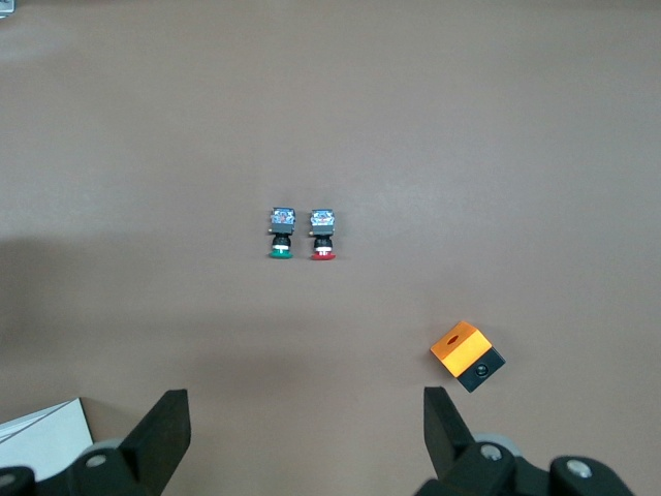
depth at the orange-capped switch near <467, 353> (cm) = 58.4
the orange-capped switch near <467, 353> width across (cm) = 8.6
